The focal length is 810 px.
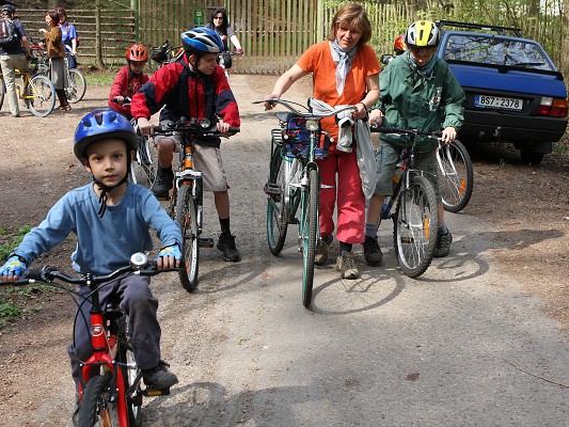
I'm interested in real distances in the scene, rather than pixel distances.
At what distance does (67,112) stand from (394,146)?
466 inches

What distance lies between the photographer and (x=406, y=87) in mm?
6942

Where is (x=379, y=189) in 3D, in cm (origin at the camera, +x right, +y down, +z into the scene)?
(83, -21, 711)

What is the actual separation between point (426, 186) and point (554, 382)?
7.07 feet

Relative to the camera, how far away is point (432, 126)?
7.03 meters

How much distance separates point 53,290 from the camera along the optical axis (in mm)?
6846

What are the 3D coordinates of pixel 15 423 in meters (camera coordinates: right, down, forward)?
(-1.50, 1.17, 4.55)

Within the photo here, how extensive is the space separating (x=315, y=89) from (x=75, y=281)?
3619 millimetres

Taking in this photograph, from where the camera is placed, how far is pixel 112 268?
399 cm

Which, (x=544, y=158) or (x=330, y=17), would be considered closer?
(x=544, y=158)

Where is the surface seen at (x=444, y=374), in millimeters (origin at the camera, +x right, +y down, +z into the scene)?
(986, 989, 4990)

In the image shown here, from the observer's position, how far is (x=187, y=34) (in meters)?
6.48

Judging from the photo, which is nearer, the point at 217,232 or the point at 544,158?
the point at 217,232

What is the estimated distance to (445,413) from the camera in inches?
177

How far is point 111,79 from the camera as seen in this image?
80.9 ft

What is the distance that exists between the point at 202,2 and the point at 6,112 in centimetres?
1029

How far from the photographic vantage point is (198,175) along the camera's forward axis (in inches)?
254

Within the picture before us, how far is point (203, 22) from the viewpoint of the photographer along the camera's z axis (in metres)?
24.0

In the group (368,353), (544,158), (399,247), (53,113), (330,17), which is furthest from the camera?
(330,17)

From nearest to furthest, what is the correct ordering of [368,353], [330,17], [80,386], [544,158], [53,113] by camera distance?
[80,386] → [368,353] → [544,158] → [53,113] → [330,17]

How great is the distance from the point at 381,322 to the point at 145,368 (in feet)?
7.82

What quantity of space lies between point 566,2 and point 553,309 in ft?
35.2

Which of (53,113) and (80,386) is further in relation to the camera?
(53,113)
